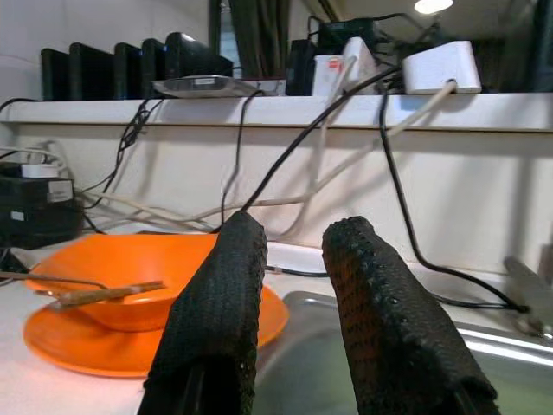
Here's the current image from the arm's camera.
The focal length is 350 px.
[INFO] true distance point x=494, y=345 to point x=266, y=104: 14.5 inches
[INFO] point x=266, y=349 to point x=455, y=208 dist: 10.8 inches
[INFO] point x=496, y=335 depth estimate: 13.4 inches
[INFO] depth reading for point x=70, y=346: 11.2 inches
